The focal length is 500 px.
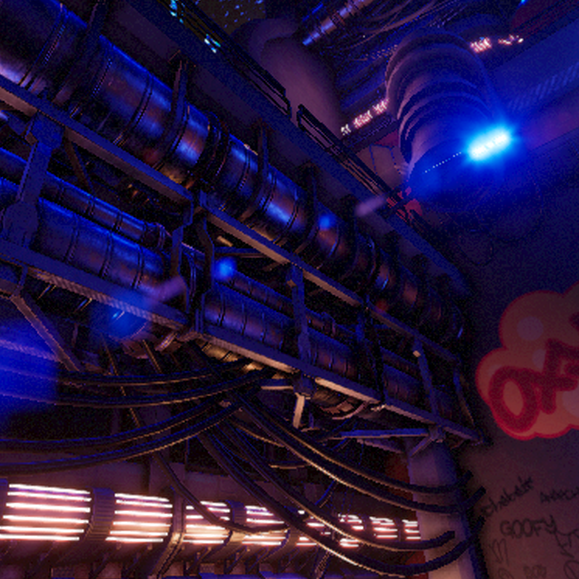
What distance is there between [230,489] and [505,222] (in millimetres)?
11634

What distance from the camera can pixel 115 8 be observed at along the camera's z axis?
23.2 ft

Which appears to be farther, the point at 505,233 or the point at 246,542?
the point at 505,233

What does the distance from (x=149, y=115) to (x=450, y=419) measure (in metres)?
10.8

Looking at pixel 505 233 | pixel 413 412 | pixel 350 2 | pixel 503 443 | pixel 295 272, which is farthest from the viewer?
pixel 350 2

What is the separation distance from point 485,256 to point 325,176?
26.4 feet

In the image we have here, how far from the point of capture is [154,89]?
7289 mm

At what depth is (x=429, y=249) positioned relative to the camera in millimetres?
14243

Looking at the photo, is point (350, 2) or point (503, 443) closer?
point (503, 443)

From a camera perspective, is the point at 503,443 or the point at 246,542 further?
the point at 503,443

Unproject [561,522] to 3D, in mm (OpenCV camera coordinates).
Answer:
(6598, 5572, 12803)

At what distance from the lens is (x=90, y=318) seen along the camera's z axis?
660 cm

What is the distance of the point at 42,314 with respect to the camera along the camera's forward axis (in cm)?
592

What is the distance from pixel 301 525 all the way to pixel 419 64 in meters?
15.1

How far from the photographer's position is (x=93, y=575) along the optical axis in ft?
30.0

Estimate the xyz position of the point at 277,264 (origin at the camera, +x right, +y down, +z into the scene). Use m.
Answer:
(-0.26, -0.55, 10.05)

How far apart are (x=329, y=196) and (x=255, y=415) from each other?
5.52 meters

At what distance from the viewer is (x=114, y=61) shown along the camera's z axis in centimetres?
678

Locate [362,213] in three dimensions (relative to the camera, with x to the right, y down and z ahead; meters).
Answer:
(1.76, -1.89, 11.90)

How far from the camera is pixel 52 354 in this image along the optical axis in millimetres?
7154

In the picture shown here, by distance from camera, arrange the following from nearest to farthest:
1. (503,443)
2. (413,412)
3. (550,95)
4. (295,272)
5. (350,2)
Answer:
(295,272) → (413,412) → (503,443) → (550,95) → (350,2)

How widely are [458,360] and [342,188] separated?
267 inches

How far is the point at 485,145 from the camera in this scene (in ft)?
35.7
